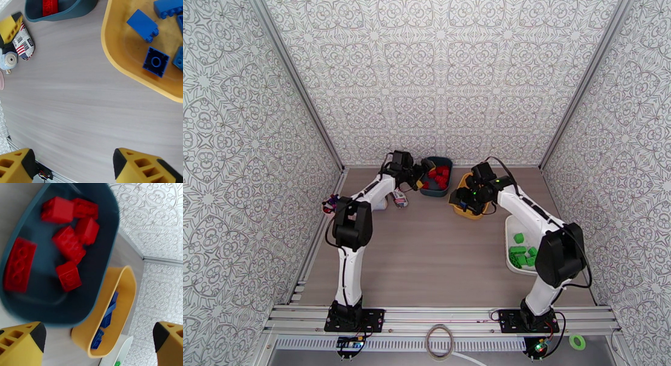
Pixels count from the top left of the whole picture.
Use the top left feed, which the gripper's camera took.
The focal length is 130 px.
- In this image, is the small gadget at x=9, y=60 less than 70 cm from the tips of the fingers?
- Yep
